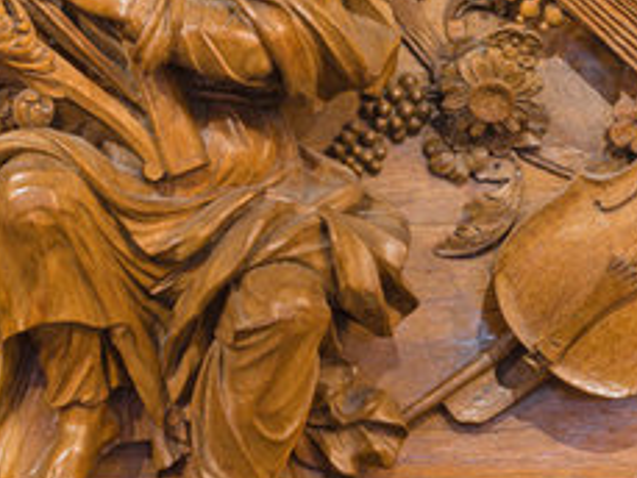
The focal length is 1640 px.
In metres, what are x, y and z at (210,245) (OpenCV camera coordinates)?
(-0.10, 0.01, 1.45)

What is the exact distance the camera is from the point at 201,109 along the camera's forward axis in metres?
1.49

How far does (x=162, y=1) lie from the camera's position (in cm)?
143

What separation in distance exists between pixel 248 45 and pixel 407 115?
25 cm

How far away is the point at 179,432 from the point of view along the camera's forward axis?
4.91 feet

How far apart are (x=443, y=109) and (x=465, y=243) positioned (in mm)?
132

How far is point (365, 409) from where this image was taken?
1.51m

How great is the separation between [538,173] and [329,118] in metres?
0.22

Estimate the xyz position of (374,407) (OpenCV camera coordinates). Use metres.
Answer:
(0.05, 0.15, 1.52)

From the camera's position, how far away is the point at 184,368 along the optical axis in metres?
1.45

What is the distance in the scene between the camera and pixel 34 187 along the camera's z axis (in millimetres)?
1377

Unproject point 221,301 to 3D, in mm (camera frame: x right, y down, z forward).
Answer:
(-87, 55, 1438)

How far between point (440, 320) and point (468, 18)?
30cm

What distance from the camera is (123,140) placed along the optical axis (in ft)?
4.90

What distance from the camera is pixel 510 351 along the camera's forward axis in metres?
1.62

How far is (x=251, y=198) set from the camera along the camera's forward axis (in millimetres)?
1470
